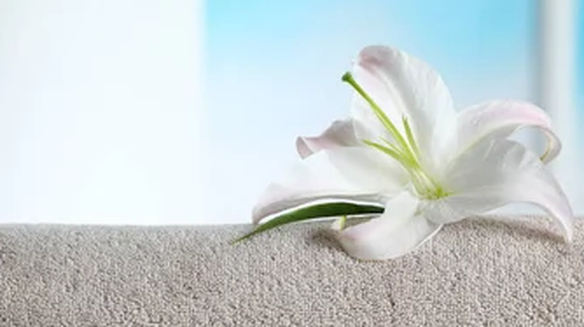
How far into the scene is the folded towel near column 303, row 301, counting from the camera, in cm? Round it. About 83 cm.
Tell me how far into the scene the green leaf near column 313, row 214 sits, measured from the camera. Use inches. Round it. About 34 in.
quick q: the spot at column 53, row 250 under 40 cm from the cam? Nope.
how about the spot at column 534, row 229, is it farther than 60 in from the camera Nope.
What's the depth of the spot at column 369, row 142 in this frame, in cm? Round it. About 86 cm.
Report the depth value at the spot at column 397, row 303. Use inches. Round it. About 33 in.
